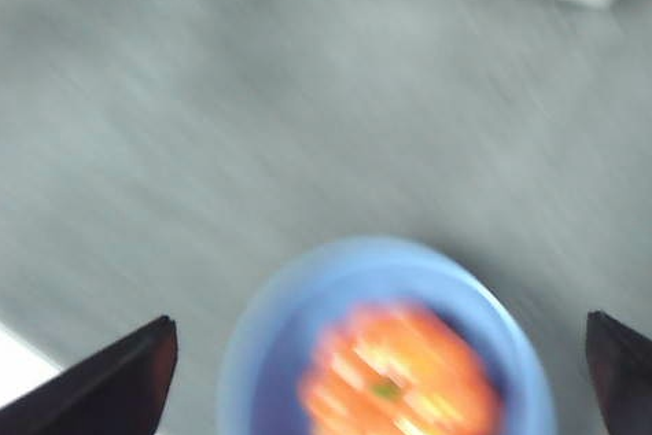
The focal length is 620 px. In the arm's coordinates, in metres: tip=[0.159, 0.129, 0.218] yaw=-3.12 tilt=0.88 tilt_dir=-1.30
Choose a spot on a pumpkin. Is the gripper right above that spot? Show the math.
Pumpkin: pixel (398, 401)
Spot straight below the gripper: (488, 427)
Offset right in the image ≈ -0.037 m
Offset up in the image ≈ 0.010 m
Image right, in the arm's axes = (cos(yaw), sin(yaw)) = (cos(-3.12), sin(-3.12)) = (-1.000, -0.022)
Image up, in the arm's axes = (-sin(yaw), cos(yaw)) = (0.022, -1.000)
Move = offset right × image right + offset up × image up = -0.037 × (-1.000, -0.022) + 0.010 × (0.022, -1.000) = (0.037, -0.009) m
Goal = tip + move = (0.159, 0.129) + (0.037, -0.009) = (0.196, 0.120) m
Distance to move = √(0.037² + (-0.009)²) = 0.038 m
Lined up (within 0.02 m)? 0.038 ≥ 0.02, so no
